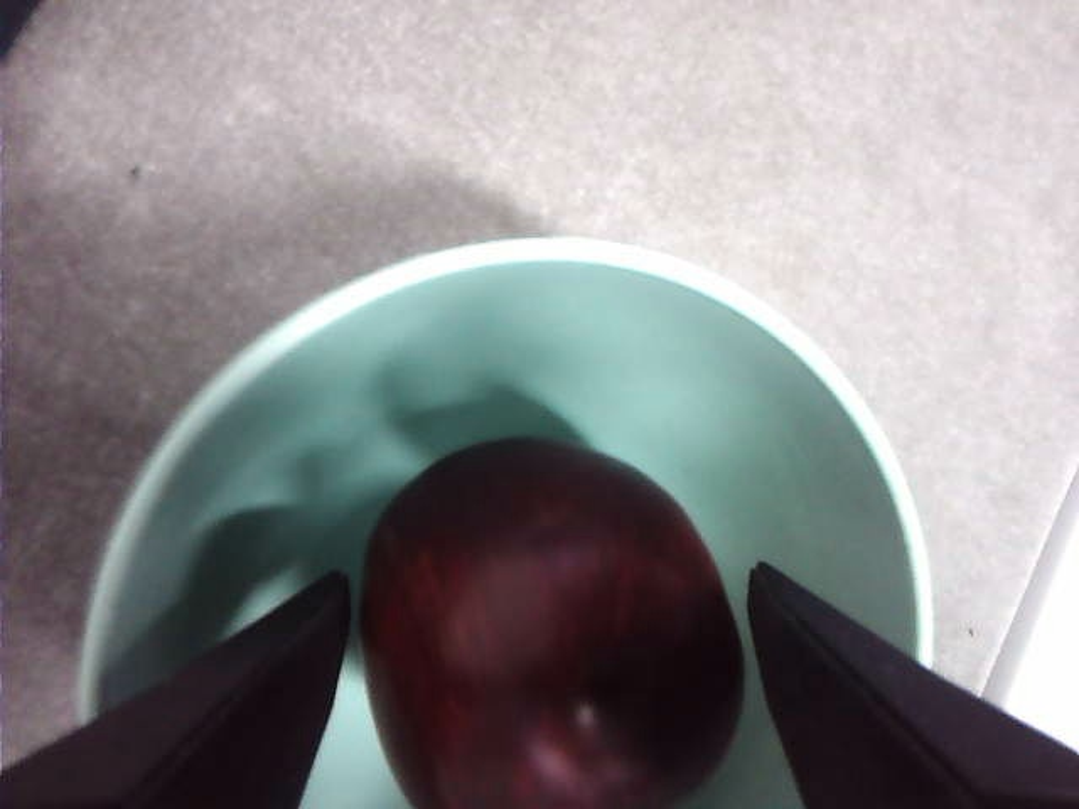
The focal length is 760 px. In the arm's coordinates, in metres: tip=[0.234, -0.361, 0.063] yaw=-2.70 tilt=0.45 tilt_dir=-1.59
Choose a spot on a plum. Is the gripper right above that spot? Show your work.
Plum: at (548, 632)
Spot straight below the gripper: (558, 589)
Gap right in the picture: about -0.009 m
Gap up in the picture: about 0.001 m
Picture right, in the arm's axes = (cos(yaw), sin(yaw)) = (cos(-2.70), sin(-2.70)) = (-0.904, -0.427)
Picture up, in the arm's axes = (-sin(yaw), cos(yaw)) = (0.427, -0.904)
Move = gap right * picture right + gap up * picture up = -0.009 * (-0.904, -0.427) + 0.001 * (0.427, -0.904) = (0.009, 0.003) m
Target = tip + move = (0.234, -0.361) + (0.009, 0.003) = (0.243, -0.358) m
Distance to move = sqrt(0.009^2 + 0.003^2) = 0.009 m
Lined up (within 0.02 m)? 0.009 < 0.02, so yes
